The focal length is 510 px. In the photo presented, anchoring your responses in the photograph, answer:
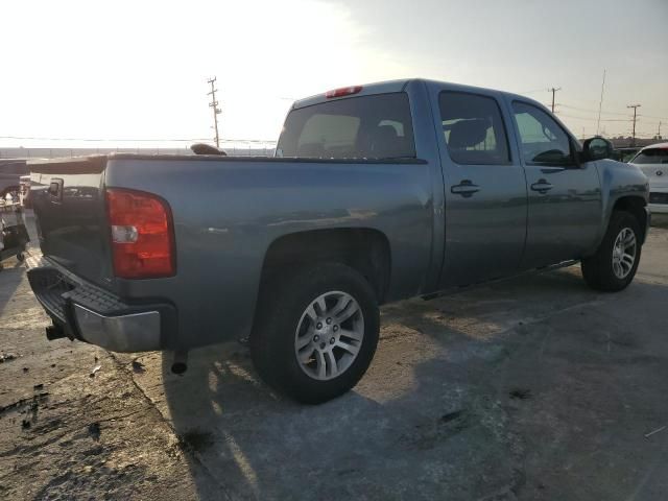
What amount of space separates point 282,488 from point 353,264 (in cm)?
146

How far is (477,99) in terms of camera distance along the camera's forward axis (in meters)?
3.99

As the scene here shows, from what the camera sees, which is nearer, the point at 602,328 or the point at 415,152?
the point at 415,152

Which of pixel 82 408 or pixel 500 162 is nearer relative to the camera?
pixel 82 408

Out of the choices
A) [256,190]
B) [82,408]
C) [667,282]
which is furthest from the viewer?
[667,282]

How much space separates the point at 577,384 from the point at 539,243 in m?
1.41

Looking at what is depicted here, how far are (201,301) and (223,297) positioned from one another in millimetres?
116

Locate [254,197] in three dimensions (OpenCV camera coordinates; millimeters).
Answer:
(-392, -259, 2506)

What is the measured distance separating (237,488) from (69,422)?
123cm

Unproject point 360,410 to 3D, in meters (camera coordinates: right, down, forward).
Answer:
(0.15, 0.93, 2.95)

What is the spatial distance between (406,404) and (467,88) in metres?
2.41

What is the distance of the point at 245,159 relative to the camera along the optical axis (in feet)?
8.32

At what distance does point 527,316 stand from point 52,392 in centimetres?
383

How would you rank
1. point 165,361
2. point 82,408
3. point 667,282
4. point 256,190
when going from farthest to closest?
point 667,282, point 165,361, point 82,408, point 256,190

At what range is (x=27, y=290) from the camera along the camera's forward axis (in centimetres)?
595

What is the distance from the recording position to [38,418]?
294 centimetres

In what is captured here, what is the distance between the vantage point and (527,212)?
161 inches

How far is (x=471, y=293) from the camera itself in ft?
17.9

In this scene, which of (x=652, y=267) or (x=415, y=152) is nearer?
(x=415, y=152)

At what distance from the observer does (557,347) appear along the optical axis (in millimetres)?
3887

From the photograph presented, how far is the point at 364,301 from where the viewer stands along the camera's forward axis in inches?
120

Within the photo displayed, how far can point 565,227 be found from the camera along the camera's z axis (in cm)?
452

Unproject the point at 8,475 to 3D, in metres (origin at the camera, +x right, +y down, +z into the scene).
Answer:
(-1.54, 1.06, 2.41)
